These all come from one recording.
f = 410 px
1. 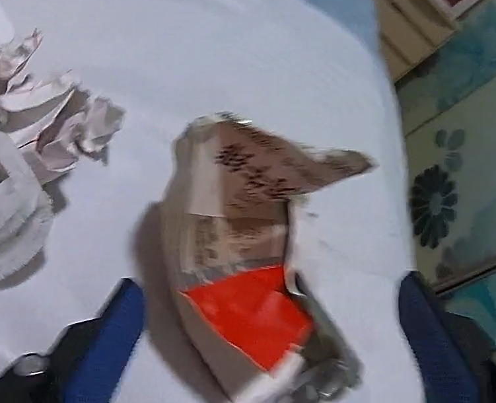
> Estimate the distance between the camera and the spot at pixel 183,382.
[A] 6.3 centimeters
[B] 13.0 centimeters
[B] 13.0 centimeters
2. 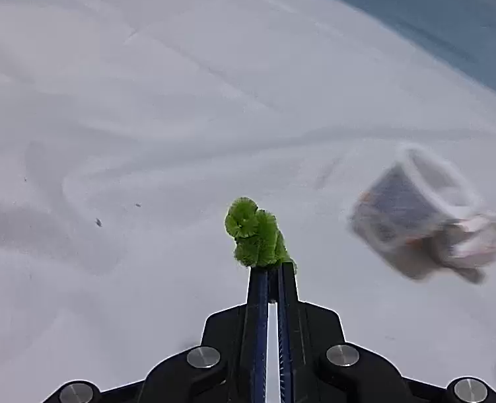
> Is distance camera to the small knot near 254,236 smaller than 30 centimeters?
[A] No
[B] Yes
[B] Yes
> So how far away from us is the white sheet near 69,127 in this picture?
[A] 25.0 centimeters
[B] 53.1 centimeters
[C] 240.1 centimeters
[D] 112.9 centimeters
[A] 25.0 centimeters
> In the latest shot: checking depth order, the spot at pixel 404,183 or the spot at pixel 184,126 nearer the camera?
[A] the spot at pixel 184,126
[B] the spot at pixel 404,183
[B] the spot at pixel 404,183
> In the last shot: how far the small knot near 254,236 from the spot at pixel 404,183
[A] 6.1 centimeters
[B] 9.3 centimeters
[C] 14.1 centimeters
[C] 14.1 centimeters
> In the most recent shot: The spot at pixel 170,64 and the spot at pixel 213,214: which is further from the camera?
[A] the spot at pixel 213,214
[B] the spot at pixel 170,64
[B] the spot at pixel 170,64
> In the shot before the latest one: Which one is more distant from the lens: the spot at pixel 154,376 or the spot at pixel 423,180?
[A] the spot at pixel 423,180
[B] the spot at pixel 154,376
[A] the spot at pixel 423,180
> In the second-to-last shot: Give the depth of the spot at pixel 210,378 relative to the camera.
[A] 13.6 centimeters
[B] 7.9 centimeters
[A] 13.6 centimeters
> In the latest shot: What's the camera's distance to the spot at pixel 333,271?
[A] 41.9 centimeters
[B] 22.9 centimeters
[B] 22.9 centimeters
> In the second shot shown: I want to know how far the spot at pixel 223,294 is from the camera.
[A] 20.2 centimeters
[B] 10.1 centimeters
[A] 20.2 centimeters
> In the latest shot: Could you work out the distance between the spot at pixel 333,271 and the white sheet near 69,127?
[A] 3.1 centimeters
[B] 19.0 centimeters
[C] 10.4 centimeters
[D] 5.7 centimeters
[B] 19.0 centimeters
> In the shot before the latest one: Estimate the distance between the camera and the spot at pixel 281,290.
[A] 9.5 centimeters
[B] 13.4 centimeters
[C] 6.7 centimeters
[B] 13.4 centimeters
